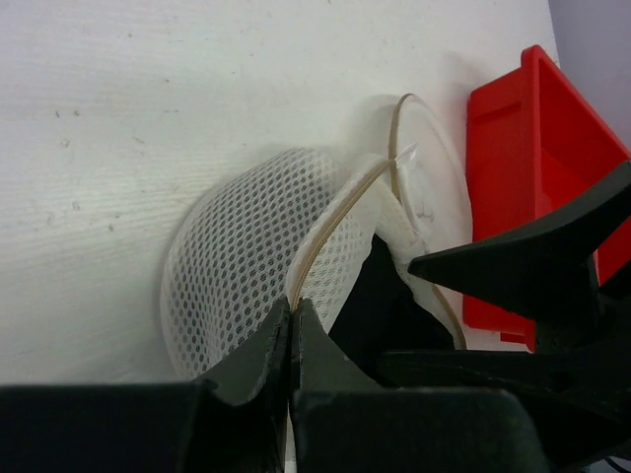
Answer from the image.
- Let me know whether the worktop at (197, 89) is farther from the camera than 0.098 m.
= Yep.
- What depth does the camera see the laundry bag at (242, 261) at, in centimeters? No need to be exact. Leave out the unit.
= 19
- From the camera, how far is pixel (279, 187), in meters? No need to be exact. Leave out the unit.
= 0.21
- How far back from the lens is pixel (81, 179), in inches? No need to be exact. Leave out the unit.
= 7
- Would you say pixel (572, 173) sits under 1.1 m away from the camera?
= Yep.
